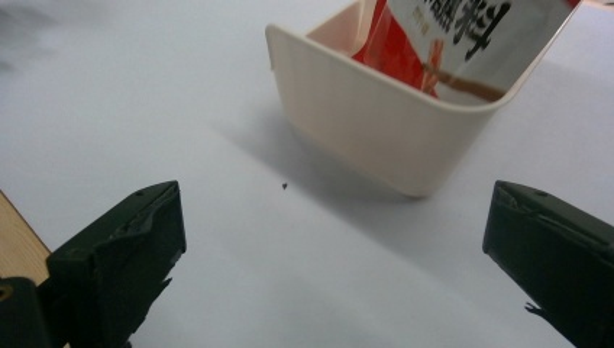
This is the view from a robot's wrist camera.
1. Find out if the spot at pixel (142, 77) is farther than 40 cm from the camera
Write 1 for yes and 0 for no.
0
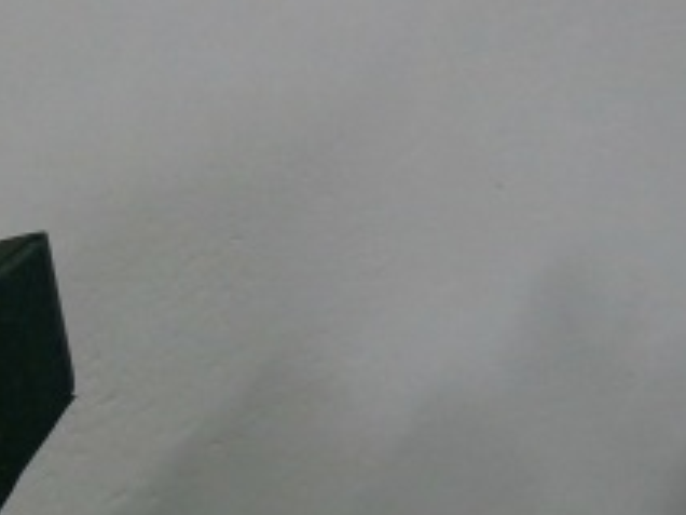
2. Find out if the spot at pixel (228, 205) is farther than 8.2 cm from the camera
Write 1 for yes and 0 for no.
1
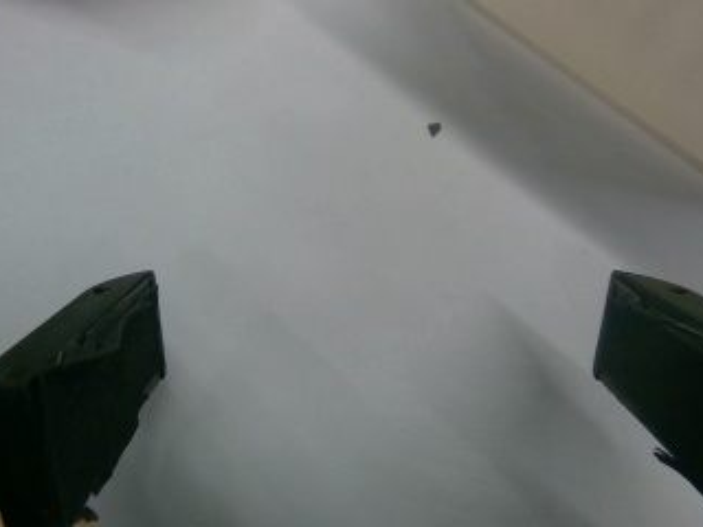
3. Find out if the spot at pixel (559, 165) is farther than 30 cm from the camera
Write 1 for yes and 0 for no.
0
